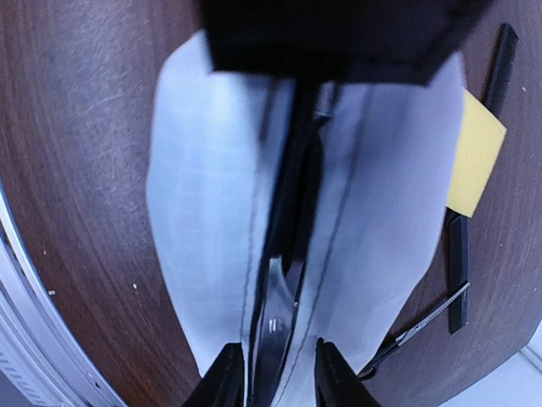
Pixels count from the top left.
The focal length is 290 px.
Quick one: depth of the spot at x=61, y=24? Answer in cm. The camera is 10.4 centimeters from the spot at x=61, y=24.
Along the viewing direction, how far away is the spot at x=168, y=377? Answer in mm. Looks like 200 millimeters.
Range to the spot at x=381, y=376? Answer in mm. Around 264 millimeters.
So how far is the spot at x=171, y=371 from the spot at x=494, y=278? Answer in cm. Looks like 34.5 centimeters.
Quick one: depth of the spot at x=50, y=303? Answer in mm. Depth: 155 millimeters.
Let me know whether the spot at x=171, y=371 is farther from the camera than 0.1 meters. yep
